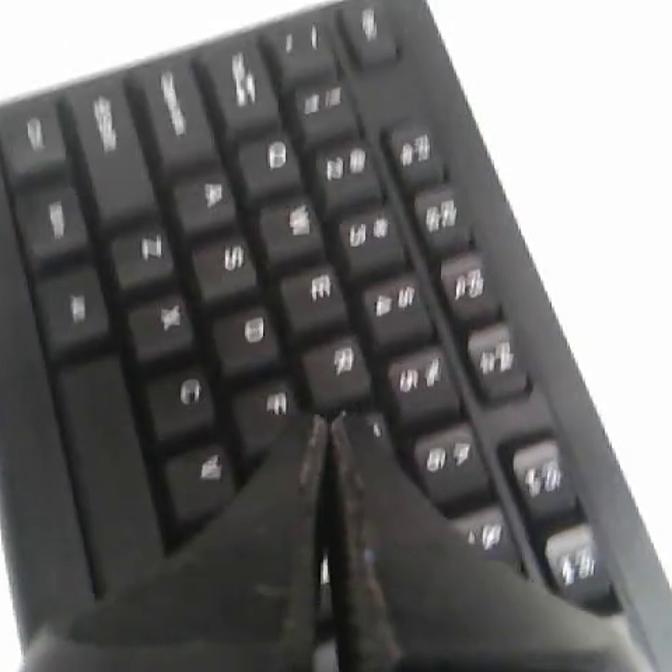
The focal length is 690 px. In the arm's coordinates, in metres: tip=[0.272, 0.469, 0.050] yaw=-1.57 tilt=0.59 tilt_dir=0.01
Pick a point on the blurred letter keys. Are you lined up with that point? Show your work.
Blurred letter keys: at (254, 333)
Where the gripper would land: (322, 492)
Error right in the image ≈ -0.018 m
Error up in the image ≈ 0.038 m
Image right, in the arm's axes = (cos(yaw), sin(yaw)) = (cos(-1.57), sin(-1.57)) = (0.001, -1.000)
Image up, in the arm's axes = (-sin(yaw), cos(yaw)) = (1.000, 0.001)
Move = error right × image right + error up × image up = -0.018 × (0.001, -1.000) + 0.038 × (1.000, 0.001) = (0.038, 0.018) m
Goal = tip + move = (0.272, 0.469) + (0.038, 0.018) = (0.310, 0.487) m
Length of the move = √(0.038² + 0.018²) = 0.042 m
Lined up (within 0.02 m)? 0.042 ≥ 0.02, so no
